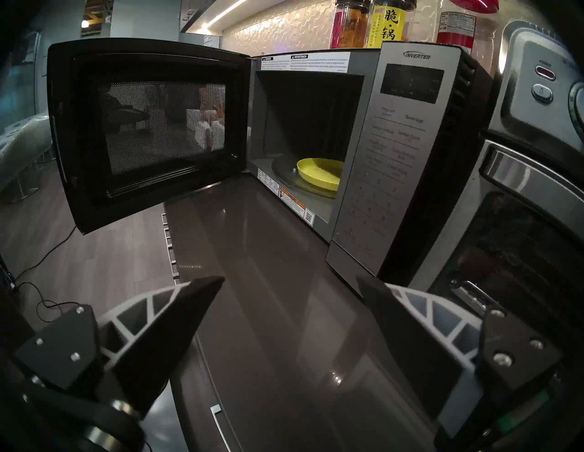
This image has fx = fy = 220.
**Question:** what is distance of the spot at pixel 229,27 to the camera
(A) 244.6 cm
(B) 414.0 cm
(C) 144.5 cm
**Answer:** C

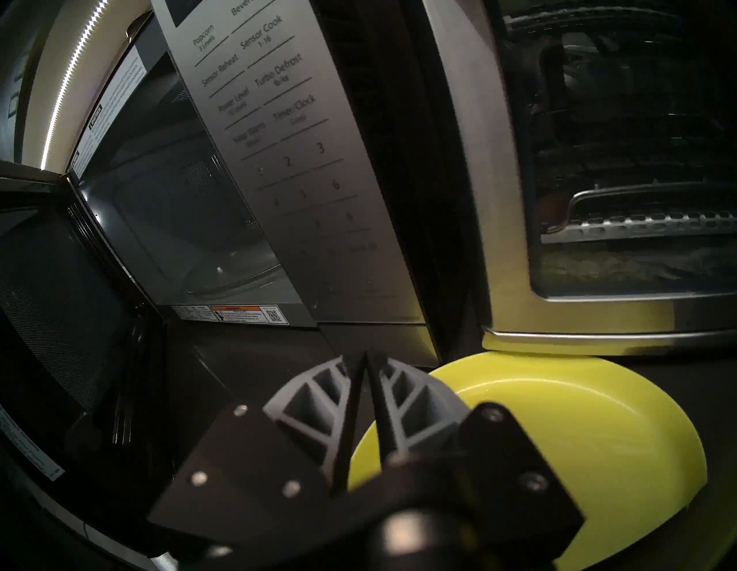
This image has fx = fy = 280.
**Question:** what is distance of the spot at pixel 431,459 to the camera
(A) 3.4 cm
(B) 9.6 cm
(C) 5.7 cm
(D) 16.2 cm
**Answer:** C

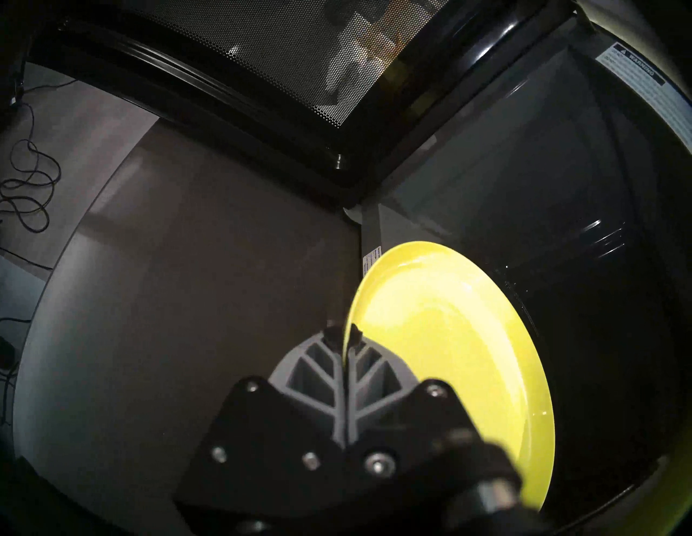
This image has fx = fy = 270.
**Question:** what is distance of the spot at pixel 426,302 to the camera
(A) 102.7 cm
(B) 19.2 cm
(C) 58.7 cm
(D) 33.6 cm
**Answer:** B

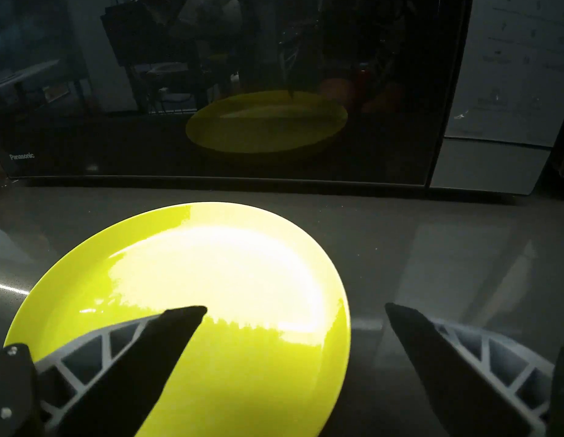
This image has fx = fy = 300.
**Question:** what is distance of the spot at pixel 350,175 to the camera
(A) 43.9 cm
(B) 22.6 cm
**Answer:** B

